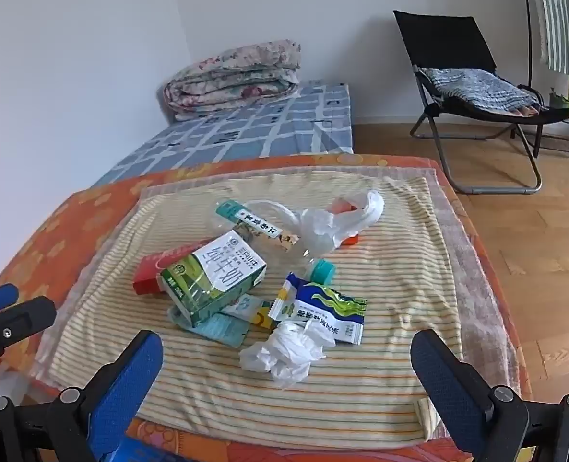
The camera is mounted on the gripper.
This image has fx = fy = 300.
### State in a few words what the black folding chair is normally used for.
Sitting or lounging

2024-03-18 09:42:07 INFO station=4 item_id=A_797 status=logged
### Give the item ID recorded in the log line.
The item ID is A_797.

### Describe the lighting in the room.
The room is brightly and evenly lit.

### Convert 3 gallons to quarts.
Three gallons is equal to 12 quarts.

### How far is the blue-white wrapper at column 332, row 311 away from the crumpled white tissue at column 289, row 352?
About 74 millimeters, straight-line.

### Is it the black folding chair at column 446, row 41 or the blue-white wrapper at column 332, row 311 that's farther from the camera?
The black folding chair is the more distant one.

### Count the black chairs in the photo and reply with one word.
One

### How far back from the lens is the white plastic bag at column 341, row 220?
About 346 millimeters.

